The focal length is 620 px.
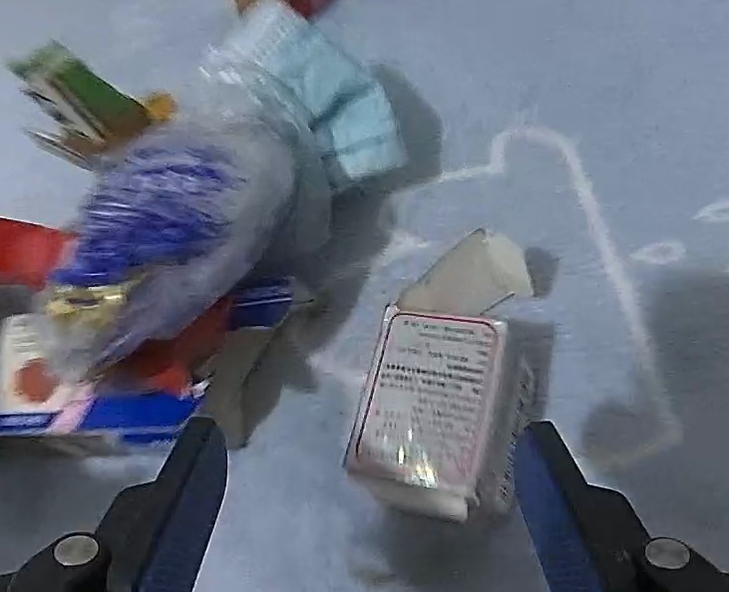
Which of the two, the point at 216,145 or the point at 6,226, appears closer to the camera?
the point at 216,145

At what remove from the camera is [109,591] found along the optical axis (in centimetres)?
6.8

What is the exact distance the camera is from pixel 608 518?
8.3cm

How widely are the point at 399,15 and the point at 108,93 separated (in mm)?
148

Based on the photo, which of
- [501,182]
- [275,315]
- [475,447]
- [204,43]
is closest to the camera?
[475,447]

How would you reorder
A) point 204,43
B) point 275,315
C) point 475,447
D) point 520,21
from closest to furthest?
1. point 475,447
2. point 275,315
3. point 520,21
4. point 204,43

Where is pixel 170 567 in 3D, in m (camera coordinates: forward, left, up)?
(0.079, 0.028, -0.040)

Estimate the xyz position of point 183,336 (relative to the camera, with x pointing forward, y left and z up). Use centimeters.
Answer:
(15.9, 4.8, -1.1)

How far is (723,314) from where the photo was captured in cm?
16.2

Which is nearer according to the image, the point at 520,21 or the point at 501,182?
the point at 501,182

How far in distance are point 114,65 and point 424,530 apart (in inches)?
12.08

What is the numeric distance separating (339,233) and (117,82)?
0.191m

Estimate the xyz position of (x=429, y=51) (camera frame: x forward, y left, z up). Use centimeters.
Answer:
(24.9, -2.8, 10.6)

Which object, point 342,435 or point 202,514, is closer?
point 202,514

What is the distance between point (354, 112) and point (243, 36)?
44 mm

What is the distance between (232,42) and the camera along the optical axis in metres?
0.183

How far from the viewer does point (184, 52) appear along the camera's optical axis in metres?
0.304

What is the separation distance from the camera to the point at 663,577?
2.65 inches

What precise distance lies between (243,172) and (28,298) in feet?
0.361

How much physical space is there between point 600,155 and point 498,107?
46 millimetres

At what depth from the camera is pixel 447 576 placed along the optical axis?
15.3 cm

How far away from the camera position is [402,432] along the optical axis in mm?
143

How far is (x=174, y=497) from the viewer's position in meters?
0.089
